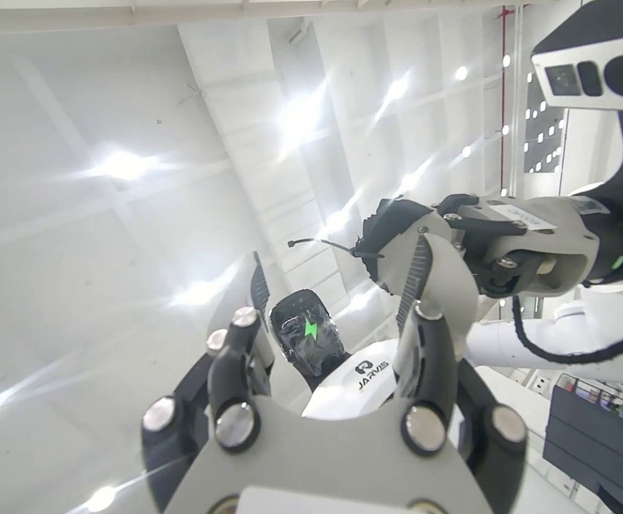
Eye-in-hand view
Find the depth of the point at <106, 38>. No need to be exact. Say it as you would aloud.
Three hundred twenty-one centimetres.

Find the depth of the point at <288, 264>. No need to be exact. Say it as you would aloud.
Five hundred thirteen centimetres.

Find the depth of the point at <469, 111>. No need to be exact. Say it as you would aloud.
Five hundred ninety-six centimetres.

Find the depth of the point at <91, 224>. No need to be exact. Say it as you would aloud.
Three hundred forty-seven centimetres.

